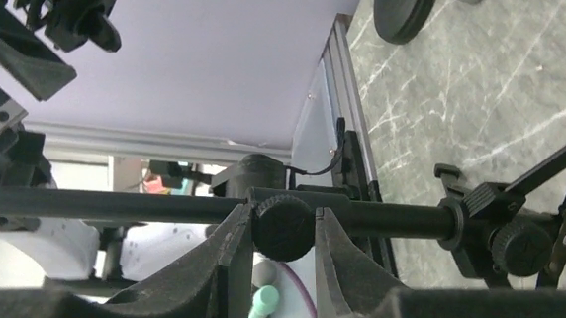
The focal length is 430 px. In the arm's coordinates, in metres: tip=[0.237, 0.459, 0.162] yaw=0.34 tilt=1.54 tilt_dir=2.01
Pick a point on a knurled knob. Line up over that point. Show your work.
Knurled knob: pixel (283, 230)
Where the gripper would land: (497, 242)
Offset right in the picture: about 0.006 m (measured in the arm's xy plane; from this camera angle, the point appears left of the landing spot)
Offset up in the picture: about -0.008 m (measured in the arm's xy plane; from this camera angle, the point appears above the landing spot)
Picture right, in the arm's axes = (cos(yaw), sin(yaw)) = (cos(0.34), sin(0.34)) = (0.943, 0.333)
Picture up, in the arm's axes = (-sin(yaw), cos(yaw)) = (-0.333, 0.943)
Move = offset right * picture right + offset up * picture up = 0.006 * (0.943, 0.333) + (-0.008) * (-0.333, 0.943) = (0.008, -0.006) m
New position = tip + move = (0.237, 0.459) + (0.008, -0.006) = (0.245, 0.453) m
Distance to move = sqrt(0.008^2 + (-0.006)^2) = 0.010 m
Lined up already (within 0.02 m)? 0.010 < 0.02, so yes
